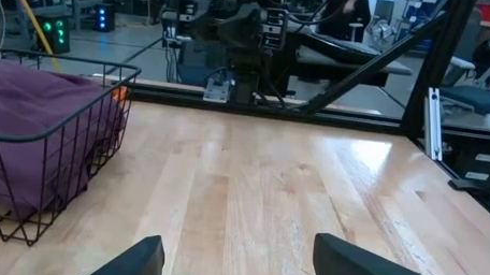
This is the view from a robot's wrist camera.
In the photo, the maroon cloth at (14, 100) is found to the left of the gripper.
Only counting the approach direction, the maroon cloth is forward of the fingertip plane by 13 inches.
